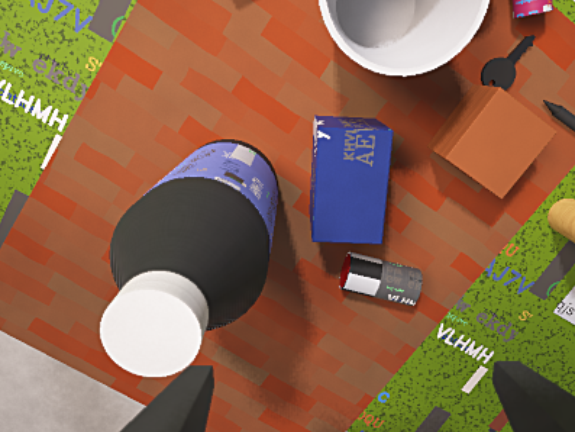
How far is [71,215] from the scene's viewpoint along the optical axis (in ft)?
1.050

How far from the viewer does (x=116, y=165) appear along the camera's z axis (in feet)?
1.014

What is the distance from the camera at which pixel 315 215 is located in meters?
0.255

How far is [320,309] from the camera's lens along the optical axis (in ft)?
1.111

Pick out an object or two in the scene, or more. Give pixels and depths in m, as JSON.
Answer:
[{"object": "battery", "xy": [381, 279], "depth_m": 0.303}, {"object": "key", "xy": [504, 65], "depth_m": 0.281}, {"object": "block", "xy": [491, 138], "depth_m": 0.257}, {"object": "bottle", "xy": [189, 257], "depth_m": 0.163}, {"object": "box", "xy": [349, 179], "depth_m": 0.248}]

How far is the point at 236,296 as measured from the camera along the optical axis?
0.179 m

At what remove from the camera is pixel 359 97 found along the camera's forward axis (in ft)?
0.959

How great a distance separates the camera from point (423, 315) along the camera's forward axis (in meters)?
0.339
